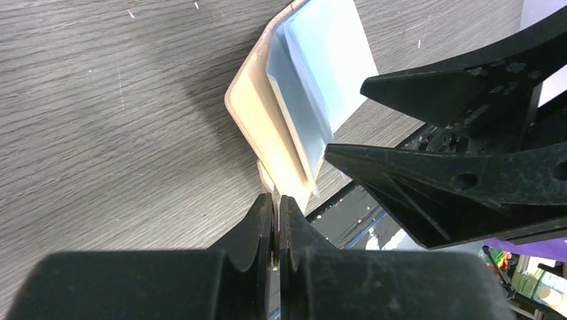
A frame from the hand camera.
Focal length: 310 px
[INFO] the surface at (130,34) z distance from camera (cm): 14.6
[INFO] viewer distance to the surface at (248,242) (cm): 8.7
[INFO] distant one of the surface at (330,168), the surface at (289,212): surface at (330,168)
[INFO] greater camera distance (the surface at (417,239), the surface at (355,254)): surface at (417,239)
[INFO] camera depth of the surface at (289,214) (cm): 11.4
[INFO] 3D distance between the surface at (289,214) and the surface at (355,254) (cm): 8.1
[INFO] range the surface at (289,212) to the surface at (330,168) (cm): 16.2
